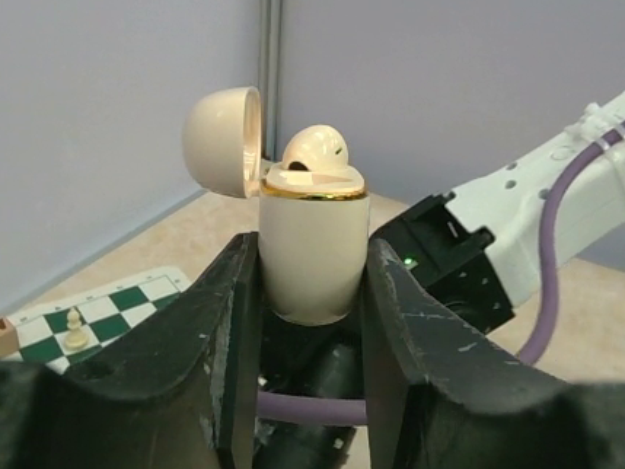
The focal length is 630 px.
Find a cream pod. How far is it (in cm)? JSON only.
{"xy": [313, 188], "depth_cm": 11.8}
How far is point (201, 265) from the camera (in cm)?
80.6
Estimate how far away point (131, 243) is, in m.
0.839
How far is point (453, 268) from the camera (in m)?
0.333
